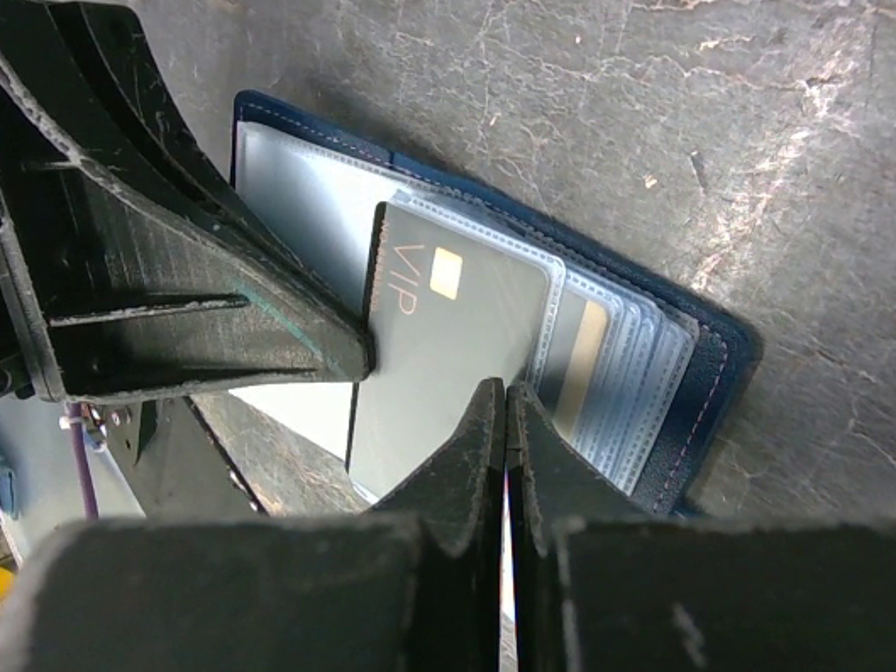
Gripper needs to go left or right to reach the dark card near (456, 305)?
left
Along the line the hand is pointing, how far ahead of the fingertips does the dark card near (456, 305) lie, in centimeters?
2.3
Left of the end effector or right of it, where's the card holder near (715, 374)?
right
